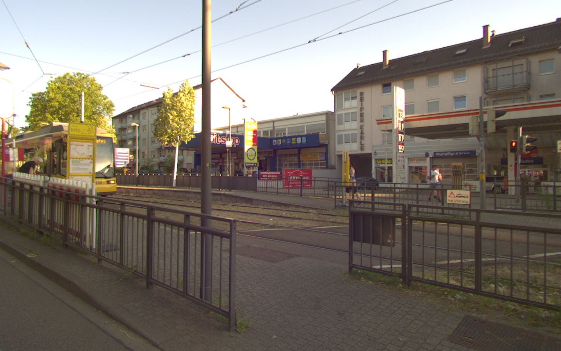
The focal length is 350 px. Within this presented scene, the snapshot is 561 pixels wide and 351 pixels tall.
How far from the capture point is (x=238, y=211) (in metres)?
12.7

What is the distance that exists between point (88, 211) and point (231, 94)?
63189 millimetres

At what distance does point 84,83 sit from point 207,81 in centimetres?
6010

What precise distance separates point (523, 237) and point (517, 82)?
30.6m

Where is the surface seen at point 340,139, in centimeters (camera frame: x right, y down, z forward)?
(731, -437, 4399)

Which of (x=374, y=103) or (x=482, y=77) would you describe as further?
(x=374, y=103)

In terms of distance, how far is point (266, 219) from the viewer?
34.9ft

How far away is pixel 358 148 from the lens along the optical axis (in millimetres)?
42372

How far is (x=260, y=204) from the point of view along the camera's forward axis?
14.5 metres

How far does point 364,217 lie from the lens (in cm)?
1119

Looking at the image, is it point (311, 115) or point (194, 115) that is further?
point (311, 115)

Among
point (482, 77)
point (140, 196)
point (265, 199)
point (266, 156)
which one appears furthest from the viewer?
point (266, 156)

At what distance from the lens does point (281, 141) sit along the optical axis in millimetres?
46480

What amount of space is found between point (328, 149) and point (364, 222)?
3448cm

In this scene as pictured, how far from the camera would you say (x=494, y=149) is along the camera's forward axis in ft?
109

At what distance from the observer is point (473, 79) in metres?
34.3

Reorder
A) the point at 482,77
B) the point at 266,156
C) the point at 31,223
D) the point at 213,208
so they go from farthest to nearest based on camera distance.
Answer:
the point at 266,156, the point at 482,77, the point at 213,208, the point at 31,223

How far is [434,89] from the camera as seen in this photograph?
36.7 m

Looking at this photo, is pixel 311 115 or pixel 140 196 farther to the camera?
pixel 311 115

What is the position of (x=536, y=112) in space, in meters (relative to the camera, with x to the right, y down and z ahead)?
(13.87, -3.34, 19.97)

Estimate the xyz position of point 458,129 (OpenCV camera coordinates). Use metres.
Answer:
(13.09, -3.29, 26.83)

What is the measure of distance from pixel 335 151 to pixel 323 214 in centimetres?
3310

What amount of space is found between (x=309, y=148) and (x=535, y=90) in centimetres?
2332
